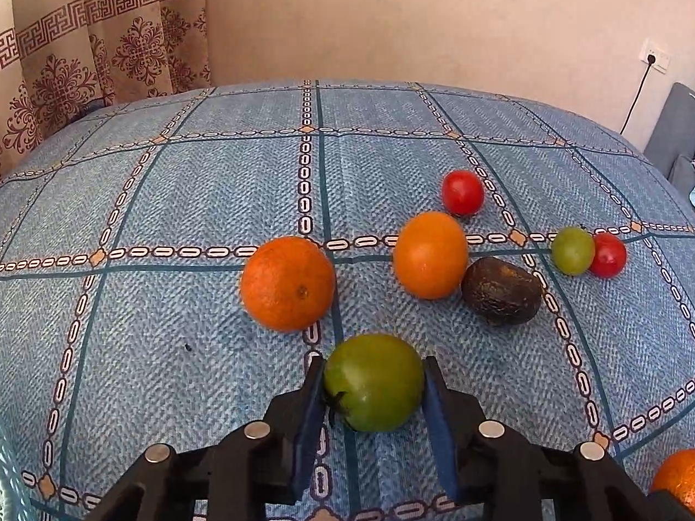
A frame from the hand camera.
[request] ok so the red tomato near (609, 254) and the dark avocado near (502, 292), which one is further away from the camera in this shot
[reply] red tomato
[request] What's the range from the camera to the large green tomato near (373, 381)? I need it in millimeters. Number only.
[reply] 100
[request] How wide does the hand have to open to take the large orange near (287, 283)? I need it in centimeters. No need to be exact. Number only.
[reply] 4
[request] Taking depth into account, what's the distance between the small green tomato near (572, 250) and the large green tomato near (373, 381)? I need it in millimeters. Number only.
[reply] 140
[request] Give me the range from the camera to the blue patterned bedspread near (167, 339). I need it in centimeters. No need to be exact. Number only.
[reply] 13
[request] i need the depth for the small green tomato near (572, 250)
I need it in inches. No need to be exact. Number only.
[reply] 7
